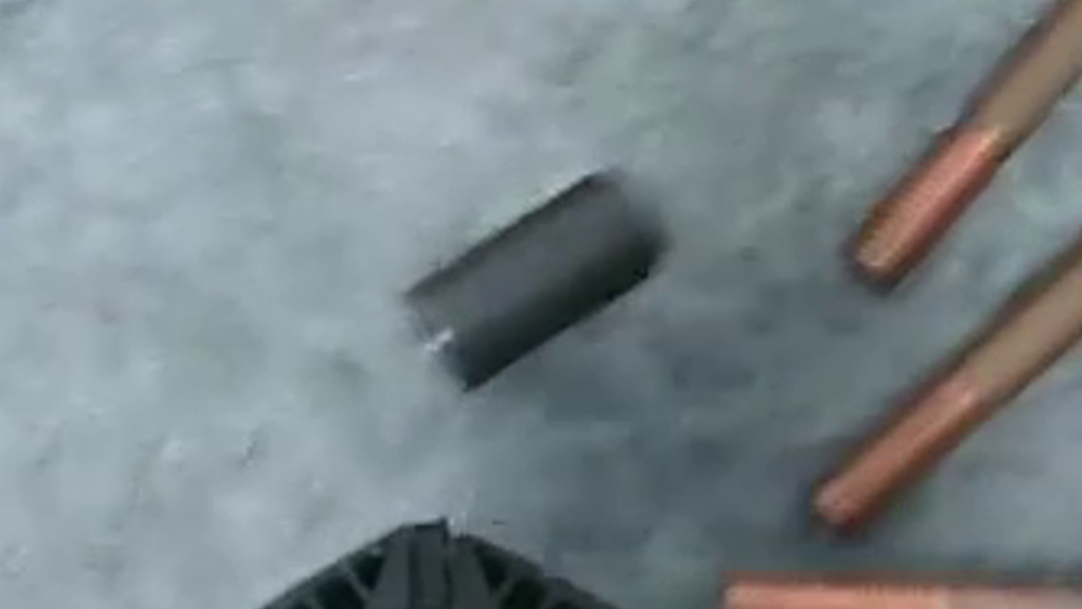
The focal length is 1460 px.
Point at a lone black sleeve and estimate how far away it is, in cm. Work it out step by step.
Position in the image: (536, 273)
Edges: (509, 226), (571, 324)
Span in pixels = √((571 - 509)² + (324 - 226)²) = 116 px
Actual span ≈ 1.7 cm
Depth = focal length · actual span / span in pixels = 1460 · 1.7 / 116 = 21.4 cm
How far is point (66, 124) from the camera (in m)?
0.244
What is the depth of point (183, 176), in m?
0.238
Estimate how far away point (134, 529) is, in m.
0.218
